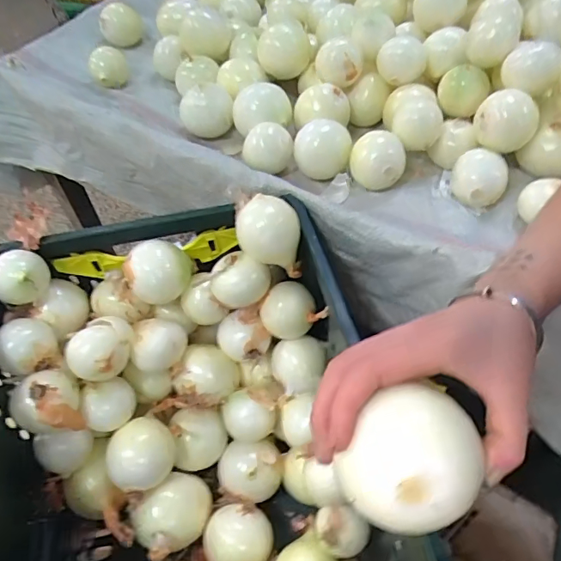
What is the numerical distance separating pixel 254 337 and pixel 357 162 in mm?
268

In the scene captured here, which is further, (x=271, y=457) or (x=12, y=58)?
(x=12, y=58)

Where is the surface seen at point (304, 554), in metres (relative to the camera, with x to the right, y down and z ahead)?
(0.028, 0.318, 0.549)

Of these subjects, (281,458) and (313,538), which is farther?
(281,458)

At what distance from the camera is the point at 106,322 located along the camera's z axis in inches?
22.48

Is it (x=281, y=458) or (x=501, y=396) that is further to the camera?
(x=281, y=458)

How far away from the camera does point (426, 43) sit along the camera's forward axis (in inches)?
27.12

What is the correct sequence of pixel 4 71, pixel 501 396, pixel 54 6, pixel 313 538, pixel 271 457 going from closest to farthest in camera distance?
pixel 501 396
pixel 313 538
pixel 271 457
pixel 4 71
pixel 54 6

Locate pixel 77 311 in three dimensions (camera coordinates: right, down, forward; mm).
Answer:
(-260, 40, 619)

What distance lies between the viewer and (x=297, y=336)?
61.1cm

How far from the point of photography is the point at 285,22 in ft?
2.458

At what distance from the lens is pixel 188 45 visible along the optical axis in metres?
0.790

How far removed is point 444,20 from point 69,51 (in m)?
0.660

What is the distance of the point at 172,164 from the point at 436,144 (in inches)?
14.41

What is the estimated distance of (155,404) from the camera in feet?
2.108

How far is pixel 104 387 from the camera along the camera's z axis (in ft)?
1.892

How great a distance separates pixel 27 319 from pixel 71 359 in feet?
0.234

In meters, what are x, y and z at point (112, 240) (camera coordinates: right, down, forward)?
(-0.207, -0.048, 0.598)

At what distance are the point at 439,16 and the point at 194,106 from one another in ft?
1.264

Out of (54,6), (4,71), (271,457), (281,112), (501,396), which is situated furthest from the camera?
(54,6)

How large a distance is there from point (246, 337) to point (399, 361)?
1.255 feet

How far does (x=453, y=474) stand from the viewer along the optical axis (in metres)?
0.226

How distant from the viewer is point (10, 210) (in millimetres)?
1811
